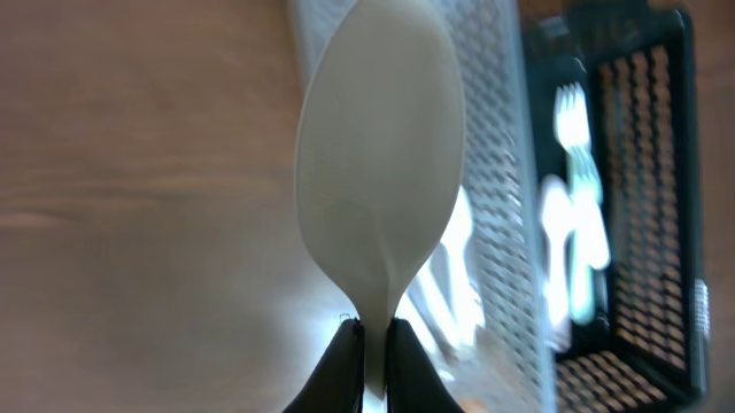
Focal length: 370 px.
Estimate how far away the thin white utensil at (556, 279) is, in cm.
34.4
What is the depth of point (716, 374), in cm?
38.4
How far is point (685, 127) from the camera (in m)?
0.252
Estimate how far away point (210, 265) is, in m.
0.306
